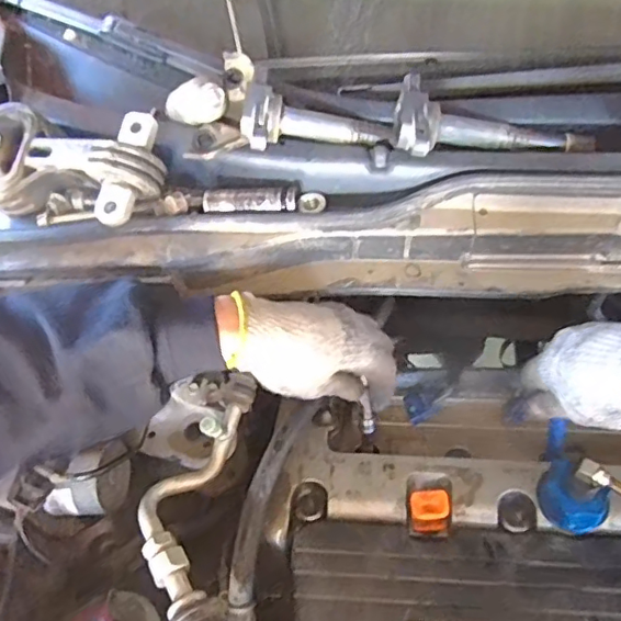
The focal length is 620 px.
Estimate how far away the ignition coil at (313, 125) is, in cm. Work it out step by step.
Edge pixels: (246, 89), (390, 139)
Physical size parallel to the image plane: about 12.7 cm
Size in the image = sqrt((390 - 246)^2 + (139 - 89)^2) = 152 px
Distance = focal length * physical size / size in the image = 620 * 12.7 / 152 = 51.8 cm
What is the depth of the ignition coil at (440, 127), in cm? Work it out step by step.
Edge pixels: (402, 82), (593, 151)
Physical size parallel to the image plane: about 16.8 cm
Size in the image = sqrt((593 - 402)^2 + (151 - 82)^2) = 203 px
Distance = focal length * physical size / size in the image = 620 * 16.8 / 203 = 51.3 cm
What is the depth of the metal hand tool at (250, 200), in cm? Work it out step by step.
Edge pixels: (153, 202), (326, 200)
Physical size parallel to the image plane: about 14.7 cm
Size in the image = sqrt((326 - 153)^2 + (202 - 200)^2) = 173 px
Distance = focal length * physical size / size in the image = 620 * 14.7 / 173 = 52.7 cm
